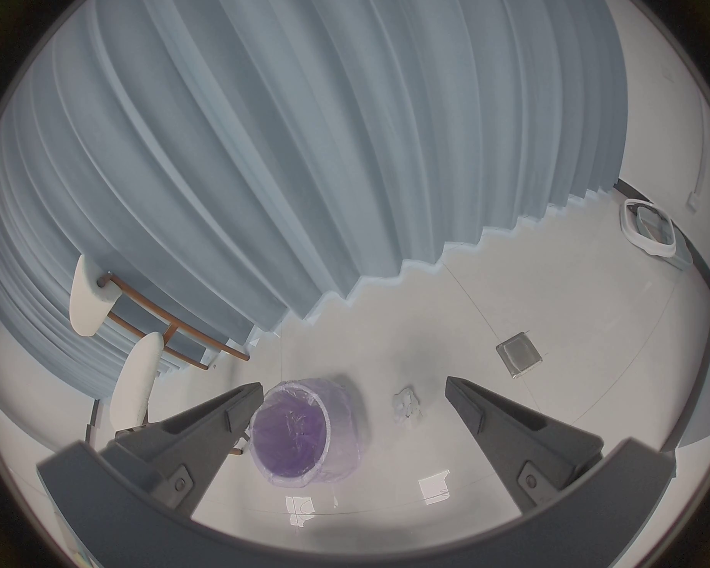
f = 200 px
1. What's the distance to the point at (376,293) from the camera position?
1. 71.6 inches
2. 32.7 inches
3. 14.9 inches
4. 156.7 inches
2
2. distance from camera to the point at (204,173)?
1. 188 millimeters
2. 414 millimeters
2
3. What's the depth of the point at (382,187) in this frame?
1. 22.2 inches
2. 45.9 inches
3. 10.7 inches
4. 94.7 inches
1
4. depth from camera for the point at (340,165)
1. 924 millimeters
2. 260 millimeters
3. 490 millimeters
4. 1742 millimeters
3
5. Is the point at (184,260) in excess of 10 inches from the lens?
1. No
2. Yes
2
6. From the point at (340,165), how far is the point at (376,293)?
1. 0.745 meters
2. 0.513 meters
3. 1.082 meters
2
